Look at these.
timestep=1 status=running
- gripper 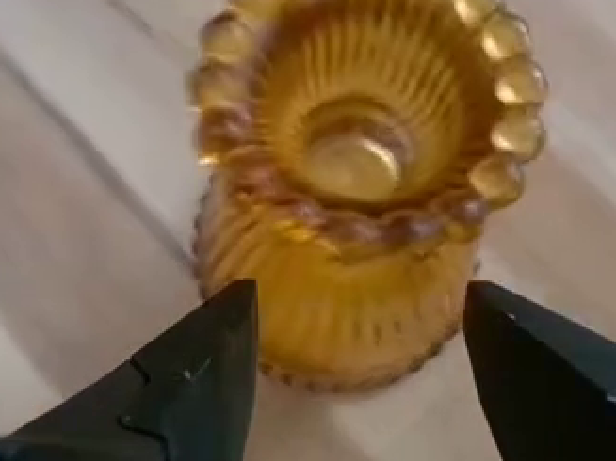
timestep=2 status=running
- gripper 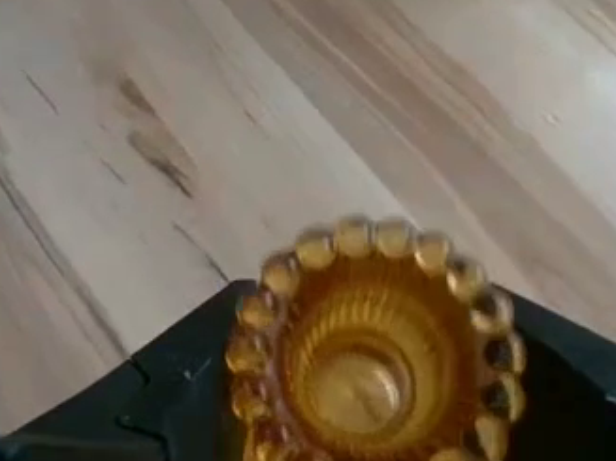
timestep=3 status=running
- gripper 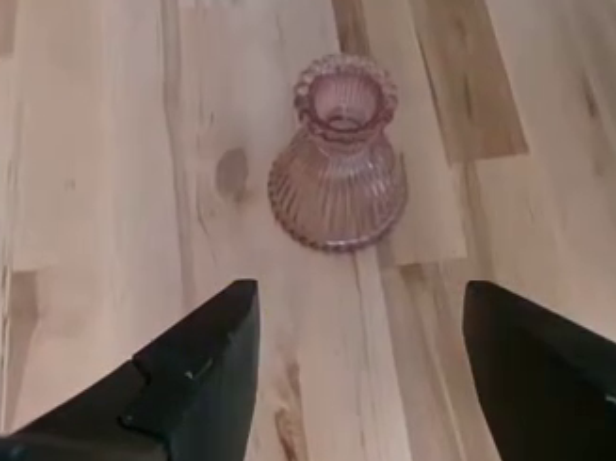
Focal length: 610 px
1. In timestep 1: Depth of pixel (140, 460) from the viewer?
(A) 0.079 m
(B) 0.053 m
B
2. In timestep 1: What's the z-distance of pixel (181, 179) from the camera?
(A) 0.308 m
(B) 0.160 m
B
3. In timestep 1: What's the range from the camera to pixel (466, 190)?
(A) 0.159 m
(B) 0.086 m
B
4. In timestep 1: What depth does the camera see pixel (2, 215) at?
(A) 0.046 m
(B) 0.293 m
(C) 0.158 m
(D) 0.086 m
C
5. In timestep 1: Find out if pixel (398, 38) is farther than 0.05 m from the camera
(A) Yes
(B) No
A
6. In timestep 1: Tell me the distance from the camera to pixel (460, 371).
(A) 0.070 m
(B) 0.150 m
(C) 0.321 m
B
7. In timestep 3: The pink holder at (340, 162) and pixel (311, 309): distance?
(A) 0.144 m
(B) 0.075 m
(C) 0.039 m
B
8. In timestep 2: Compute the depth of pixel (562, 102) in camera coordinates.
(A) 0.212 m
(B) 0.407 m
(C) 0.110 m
A
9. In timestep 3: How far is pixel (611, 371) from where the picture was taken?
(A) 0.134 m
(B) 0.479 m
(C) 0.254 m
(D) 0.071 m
D
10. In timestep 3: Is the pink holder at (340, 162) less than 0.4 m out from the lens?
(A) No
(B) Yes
B
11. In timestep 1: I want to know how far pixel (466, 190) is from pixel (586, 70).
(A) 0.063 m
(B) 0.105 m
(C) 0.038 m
B
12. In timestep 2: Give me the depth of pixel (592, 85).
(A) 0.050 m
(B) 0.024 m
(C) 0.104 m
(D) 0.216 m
D
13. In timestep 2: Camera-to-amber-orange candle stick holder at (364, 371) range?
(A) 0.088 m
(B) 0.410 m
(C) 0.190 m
A
